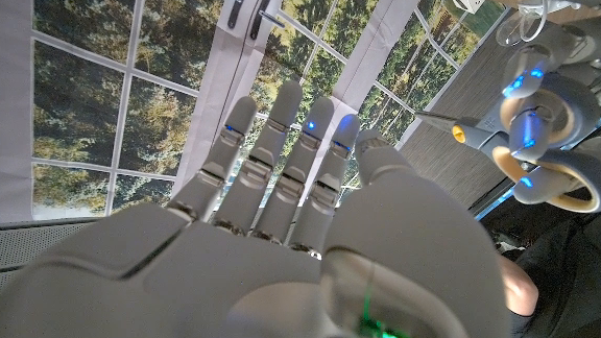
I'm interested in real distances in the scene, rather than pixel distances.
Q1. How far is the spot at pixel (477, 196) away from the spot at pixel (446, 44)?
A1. 48.8 in.

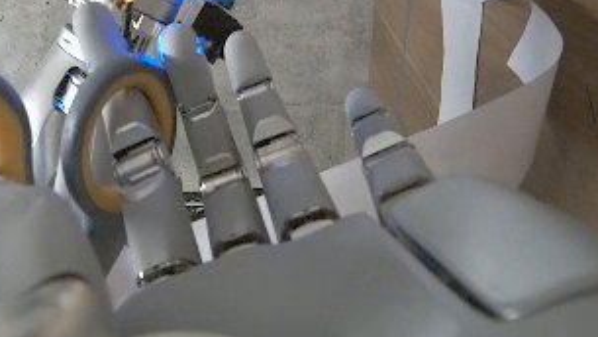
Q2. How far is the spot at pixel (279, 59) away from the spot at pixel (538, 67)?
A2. 23.4 in.

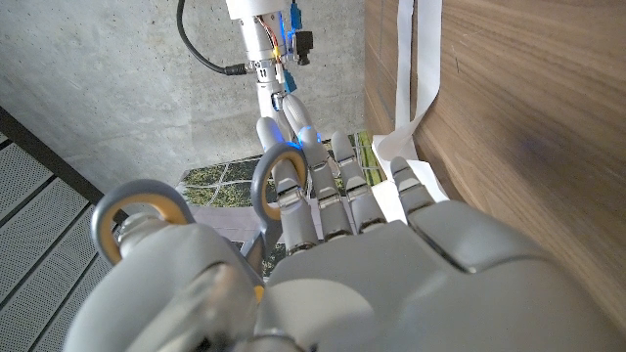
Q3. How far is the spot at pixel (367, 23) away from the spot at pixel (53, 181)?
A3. 62.3 in.

